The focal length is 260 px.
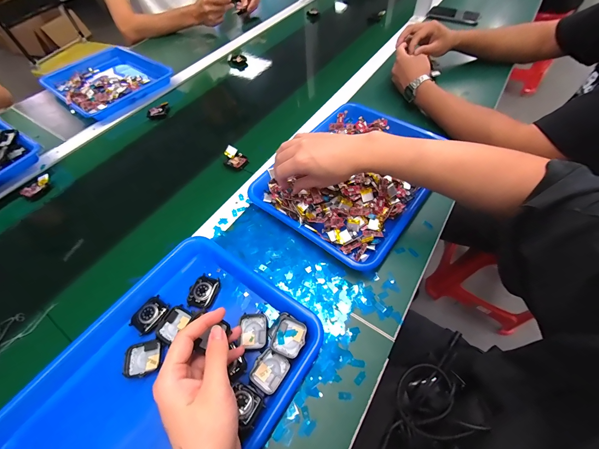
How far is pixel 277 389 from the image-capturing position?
29.9 cm

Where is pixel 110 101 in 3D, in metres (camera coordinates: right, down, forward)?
(-0.470, -0.307, 0.644)

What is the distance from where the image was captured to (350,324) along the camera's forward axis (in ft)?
1.131

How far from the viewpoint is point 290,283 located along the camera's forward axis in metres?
0.375

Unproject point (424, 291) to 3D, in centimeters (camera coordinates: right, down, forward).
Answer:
(51.6, 27.7, 107.3)

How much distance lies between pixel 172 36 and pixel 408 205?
975 millimetres

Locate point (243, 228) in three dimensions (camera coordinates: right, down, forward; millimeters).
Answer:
(-94, 8, 432)

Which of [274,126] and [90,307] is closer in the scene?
[90,307]

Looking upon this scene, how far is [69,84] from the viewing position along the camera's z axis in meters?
0.695

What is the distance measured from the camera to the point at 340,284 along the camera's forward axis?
0.374 metres

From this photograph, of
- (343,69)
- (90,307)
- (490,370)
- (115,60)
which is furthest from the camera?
(343,69)

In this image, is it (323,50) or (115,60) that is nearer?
(115,60)

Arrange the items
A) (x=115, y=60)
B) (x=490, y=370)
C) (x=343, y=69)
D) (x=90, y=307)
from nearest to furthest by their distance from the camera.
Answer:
(x=490, y=370) < (x=90, y=307) < (x=115, y=60) < (x=343, y=69)

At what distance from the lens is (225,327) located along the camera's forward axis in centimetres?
28.0

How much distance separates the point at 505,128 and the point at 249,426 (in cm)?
59.0

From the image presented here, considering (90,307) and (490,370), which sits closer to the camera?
(490,370)

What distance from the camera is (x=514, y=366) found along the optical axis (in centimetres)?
32.2

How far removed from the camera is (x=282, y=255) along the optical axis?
1.315 ft

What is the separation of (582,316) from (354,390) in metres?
0.238

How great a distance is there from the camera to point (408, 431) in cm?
35.3

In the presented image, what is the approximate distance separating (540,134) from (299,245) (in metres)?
0.422

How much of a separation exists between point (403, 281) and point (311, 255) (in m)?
0.139

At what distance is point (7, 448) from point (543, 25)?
117.8 centimetres
